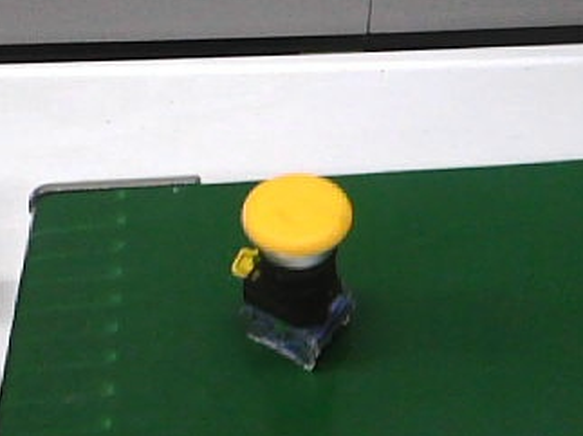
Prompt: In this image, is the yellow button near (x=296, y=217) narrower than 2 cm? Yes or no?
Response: no

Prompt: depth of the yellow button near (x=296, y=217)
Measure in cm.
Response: 30.5 cm

